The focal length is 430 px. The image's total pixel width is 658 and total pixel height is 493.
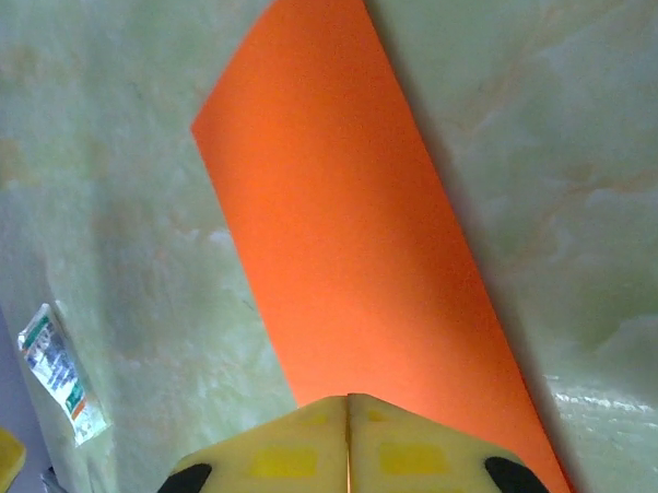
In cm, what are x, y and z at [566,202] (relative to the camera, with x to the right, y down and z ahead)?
(5.3, -1.0, 9.3)

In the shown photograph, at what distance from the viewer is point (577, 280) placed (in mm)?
95

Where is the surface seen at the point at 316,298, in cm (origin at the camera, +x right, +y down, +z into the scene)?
(-0.4, 1.8, 15.1)

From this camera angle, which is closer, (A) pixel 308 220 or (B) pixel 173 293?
(A) pixel 308 220

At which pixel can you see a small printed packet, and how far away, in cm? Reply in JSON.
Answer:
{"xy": [61, 371], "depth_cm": 39.4}

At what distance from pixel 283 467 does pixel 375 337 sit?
0.241 ft

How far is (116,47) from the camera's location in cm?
20.9

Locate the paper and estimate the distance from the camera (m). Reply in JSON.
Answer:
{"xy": [348, 237], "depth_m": 0.134}

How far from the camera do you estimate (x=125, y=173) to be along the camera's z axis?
0.761ft

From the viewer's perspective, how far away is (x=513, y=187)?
100 millimetres

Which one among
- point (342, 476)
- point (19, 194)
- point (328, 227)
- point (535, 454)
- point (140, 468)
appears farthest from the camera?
point (19, 194)

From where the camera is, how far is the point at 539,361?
0.10 metres

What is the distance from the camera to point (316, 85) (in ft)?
0.42

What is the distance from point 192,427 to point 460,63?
9.35 inches

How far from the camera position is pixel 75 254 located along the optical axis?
315 millimetres

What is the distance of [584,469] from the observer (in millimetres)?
103

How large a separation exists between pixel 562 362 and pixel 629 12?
7.6 cm

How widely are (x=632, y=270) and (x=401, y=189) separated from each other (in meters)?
0.06

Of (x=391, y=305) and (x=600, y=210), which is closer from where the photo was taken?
(x=600, y=210)
